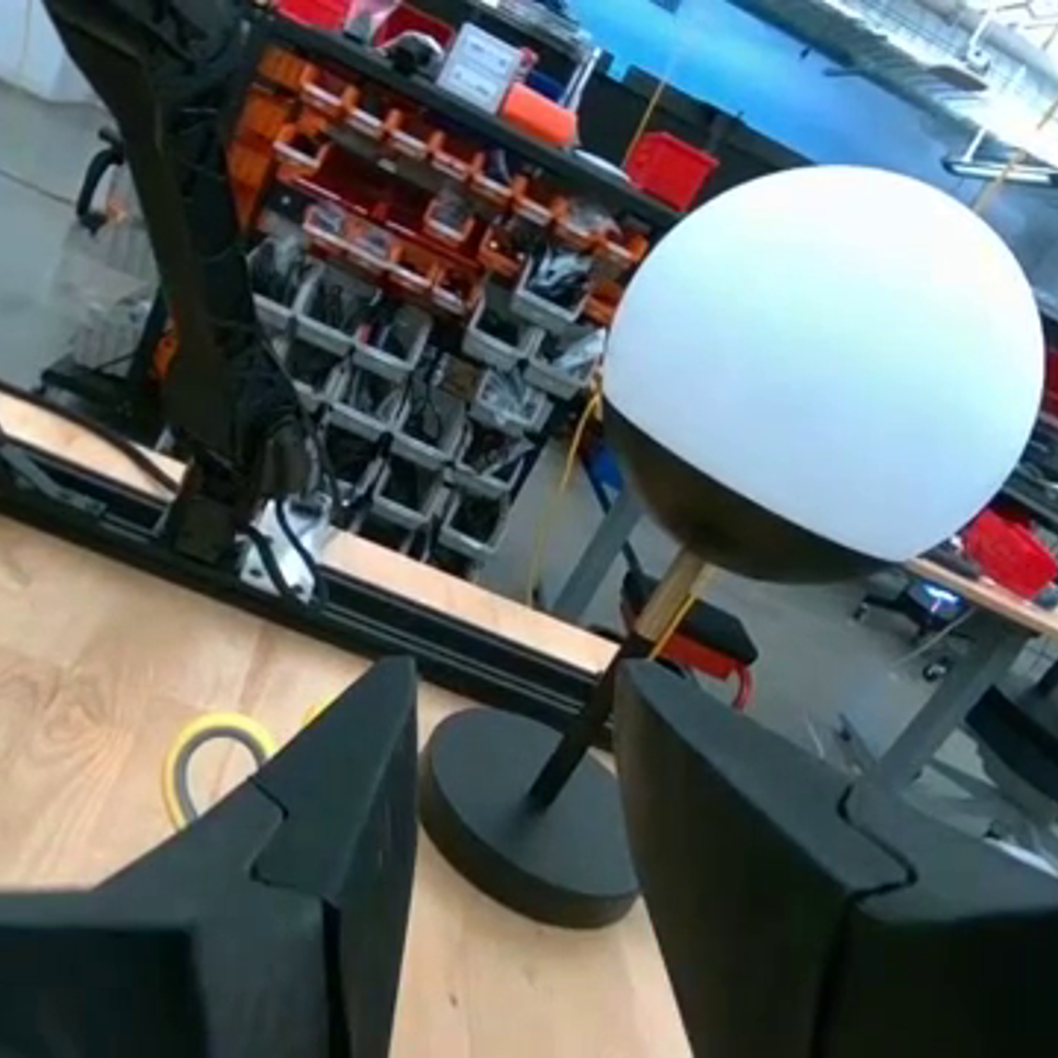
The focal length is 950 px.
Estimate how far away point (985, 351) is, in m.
0.392
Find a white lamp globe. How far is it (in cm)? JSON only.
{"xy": [821, 362], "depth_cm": 39.8}
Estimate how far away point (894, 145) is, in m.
4.321
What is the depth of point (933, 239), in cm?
39.9
